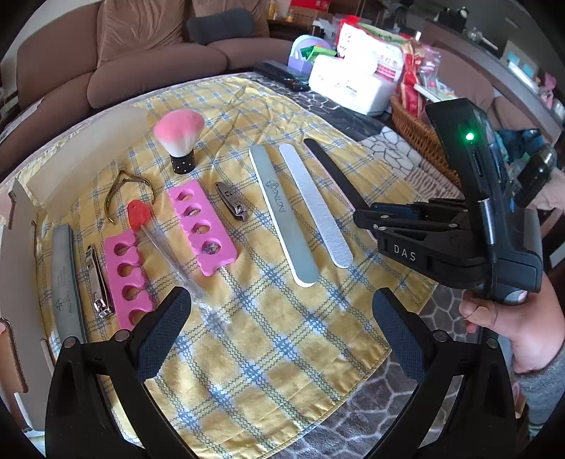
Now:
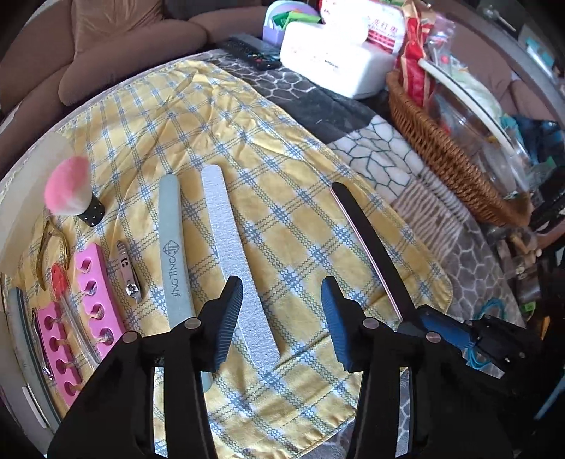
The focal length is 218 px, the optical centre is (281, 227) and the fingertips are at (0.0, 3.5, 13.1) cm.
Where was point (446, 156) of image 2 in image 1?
[437, 147]
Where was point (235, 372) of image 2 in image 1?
[331, 269]
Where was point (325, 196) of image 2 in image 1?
[363, 169]
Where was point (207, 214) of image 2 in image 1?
[289, 171]
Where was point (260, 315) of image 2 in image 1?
[336, 228]
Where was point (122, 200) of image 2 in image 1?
[214, 157]
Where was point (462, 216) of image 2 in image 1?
[454, 192]
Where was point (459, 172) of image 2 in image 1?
[446, 158]
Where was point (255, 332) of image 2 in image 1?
[334, 239]
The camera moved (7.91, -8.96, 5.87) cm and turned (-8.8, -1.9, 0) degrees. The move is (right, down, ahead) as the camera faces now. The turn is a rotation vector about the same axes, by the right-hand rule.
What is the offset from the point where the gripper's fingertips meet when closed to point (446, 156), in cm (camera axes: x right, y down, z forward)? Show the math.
Match in image 1: (437, 147)
Lens distortion: too large to triangulate
Depth ≈ 17.7 cm
Right of the camera ≈ 18.0 cm
Down from the camera ≈ -7.7 cm
From the fingertips = (right, down, depth) - fingertips = (18.0, -7.7, 17.7) - (0.0, 3.5, 13.1) = (18.0, -11.2, 4.6) cm
If I closed now, would that point be between the fingertips? no
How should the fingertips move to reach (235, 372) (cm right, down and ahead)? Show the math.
Match in image 1: (331, 269)
Lens distortion: too large to triangulate
Depth ≈ 12.0 cm
Right of the camera ≈ -3.0 cm
Down from the camera ≈ 9.7 cm
From the fingertips = (right, down, depth) - fingertips = (-3.0, 9.7, 12.0) - (0.0, 3.5, 13.1) = (-3.0, 6.2, -1.1) cm
If I closed now, would that point be between the fingertips? no
